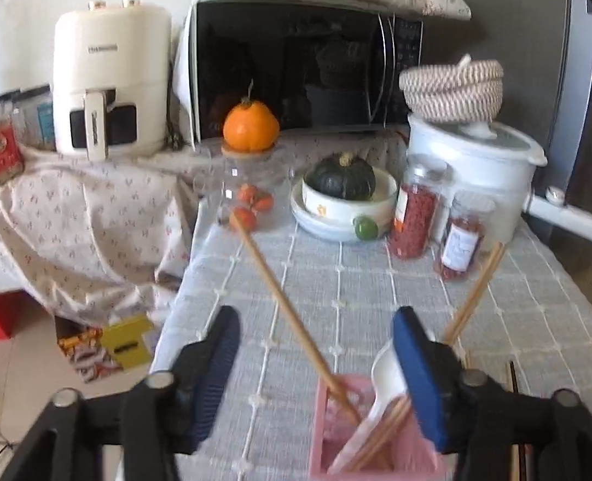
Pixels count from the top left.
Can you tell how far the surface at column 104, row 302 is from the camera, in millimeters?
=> 565 millimeters.
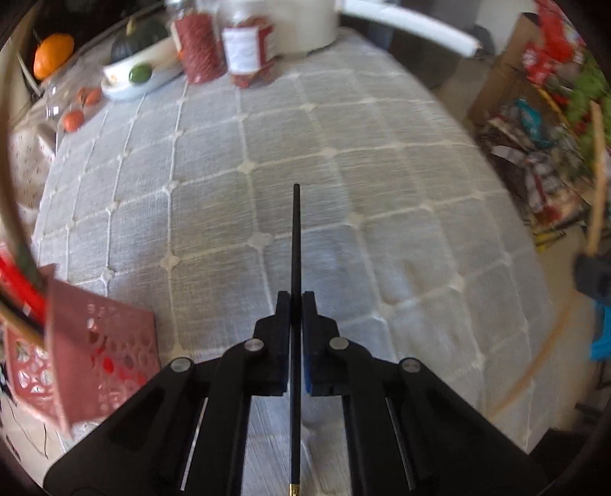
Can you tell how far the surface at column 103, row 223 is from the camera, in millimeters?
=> 174 millimeters.
